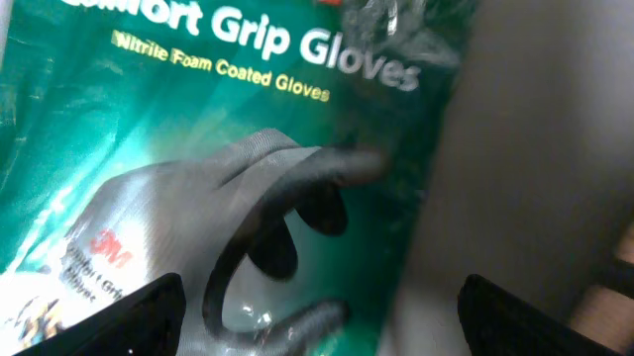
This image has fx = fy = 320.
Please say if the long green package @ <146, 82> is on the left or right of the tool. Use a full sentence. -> To reach the long green package @ <146, 82>, the hand has to go left.
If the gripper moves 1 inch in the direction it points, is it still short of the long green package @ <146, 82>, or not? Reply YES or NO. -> YES
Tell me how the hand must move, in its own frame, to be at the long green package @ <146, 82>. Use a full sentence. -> The TCP reaches the long green package @ <146, 82> after a tool-frame translation of 0.058 m left, 0.054 m up and 0.041 m forward.
